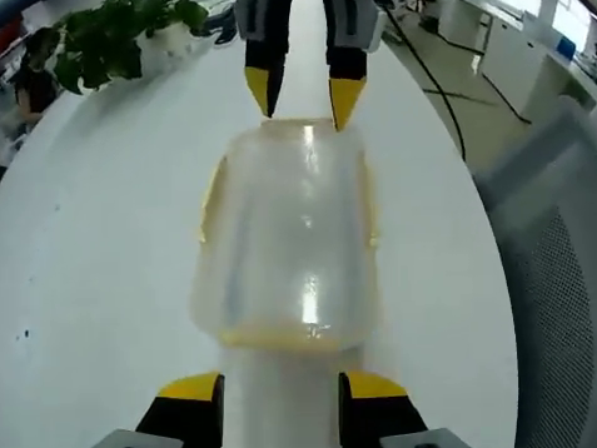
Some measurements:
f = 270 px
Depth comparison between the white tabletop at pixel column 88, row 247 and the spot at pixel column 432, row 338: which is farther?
The white tabletop at pixel column 88, row 247 lies farther out.
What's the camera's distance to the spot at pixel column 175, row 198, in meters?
0.280 meters or so.
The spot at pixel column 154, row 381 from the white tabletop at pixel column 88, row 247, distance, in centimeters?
Straight line: 19.6 centimeters.
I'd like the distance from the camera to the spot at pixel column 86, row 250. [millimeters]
Approximately 256 millimeters.
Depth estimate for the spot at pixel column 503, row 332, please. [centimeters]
Maybe 17.8 centimeters.
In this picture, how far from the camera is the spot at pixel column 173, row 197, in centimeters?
It's 28.2 centimeters away.
